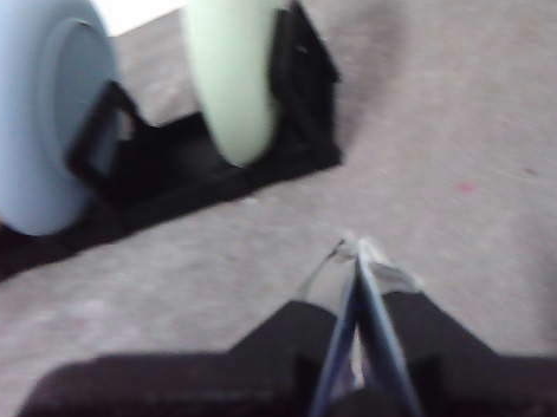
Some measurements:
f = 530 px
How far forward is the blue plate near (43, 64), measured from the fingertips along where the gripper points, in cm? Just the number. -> 21.8
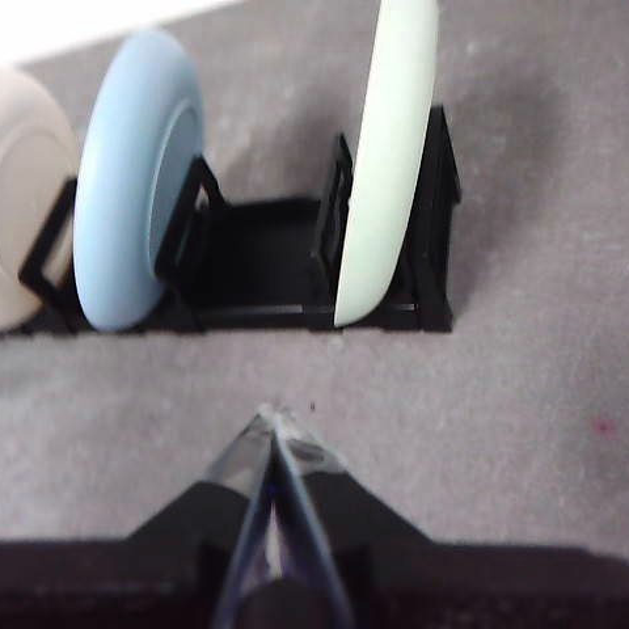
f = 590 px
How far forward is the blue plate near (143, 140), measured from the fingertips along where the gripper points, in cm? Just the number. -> 21.2
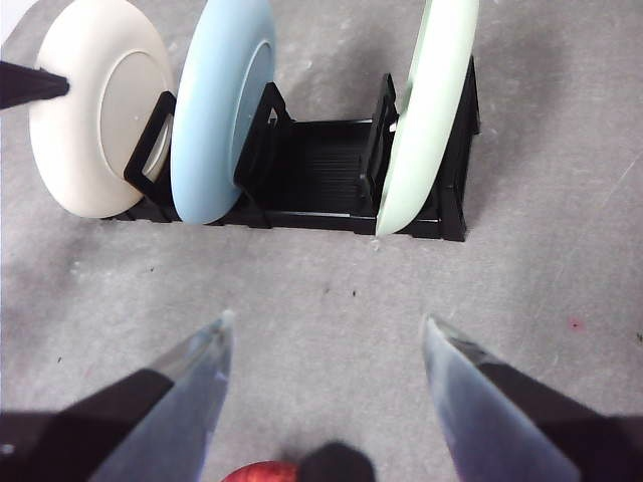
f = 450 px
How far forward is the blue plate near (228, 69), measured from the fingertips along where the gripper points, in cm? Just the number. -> 19.7
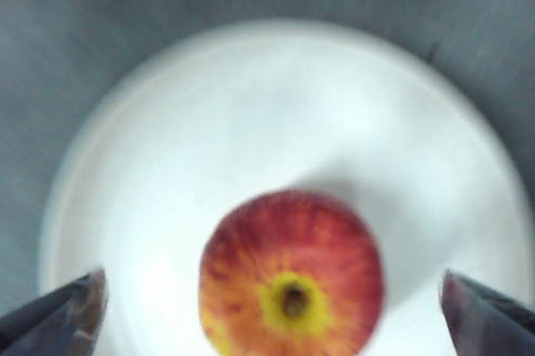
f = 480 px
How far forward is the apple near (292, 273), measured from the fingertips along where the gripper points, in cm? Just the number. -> 1.7
